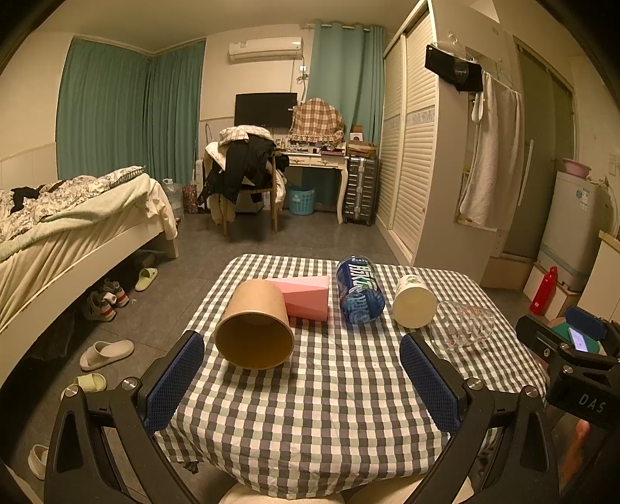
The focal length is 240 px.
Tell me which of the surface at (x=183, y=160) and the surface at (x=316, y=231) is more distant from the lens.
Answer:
the surface at (x=183, y=160)
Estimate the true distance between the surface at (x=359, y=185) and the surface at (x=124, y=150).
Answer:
around 9.7 ft
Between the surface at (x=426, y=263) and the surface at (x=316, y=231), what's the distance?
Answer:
around 3.6 ft
